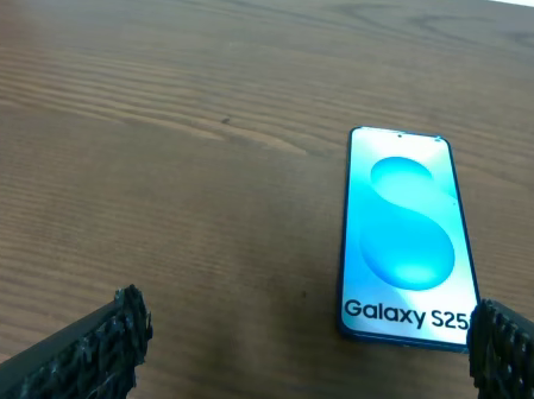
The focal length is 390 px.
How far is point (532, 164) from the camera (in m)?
0.29
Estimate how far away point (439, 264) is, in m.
0.21
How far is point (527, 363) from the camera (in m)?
0.07
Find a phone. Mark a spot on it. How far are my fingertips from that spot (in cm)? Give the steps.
Where the fingertips would meet: pixel (304, 322), depth ≈ 9.5 cm
Phone: pixel (407, 285), depth ≈ 20.4 cm
Forward = object depth − fingertip depth = 20.4 − 9.5 = 10.9 cm
Right of the fingertips ≈ 5.3 cm
Down from the fingertips ≈ 1.9 cm
Total distance = √(forward² + right² + down²) = √(10.9² + 5.3² + 1.9²) = 12.3 cm
